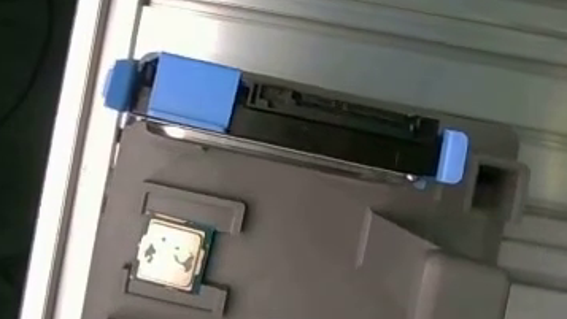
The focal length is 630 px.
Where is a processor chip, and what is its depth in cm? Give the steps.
Location: (173, 246)
Edges: (139, 244), (205, 261)
Apparent size = √((205 - 139)² + (261 - 244)²) = 68 px
Real size ≈ 3.6 cm
Depth = focal length · real size / apparent size = 630 · 3.6 / 68 = 33.4 cm
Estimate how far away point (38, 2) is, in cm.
118.5
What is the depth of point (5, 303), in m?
1.17
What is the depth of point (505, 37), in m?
0.36
